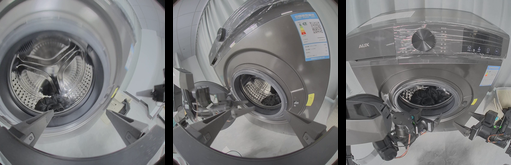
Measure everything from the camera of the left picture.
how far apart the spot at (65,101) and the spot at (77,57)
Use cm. 33.2cm
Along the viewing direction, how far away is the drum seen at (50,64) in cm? 31.2cm
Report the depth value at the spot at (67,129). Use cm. 22.0cm
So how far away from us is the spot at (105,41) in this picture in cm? 11.4cm
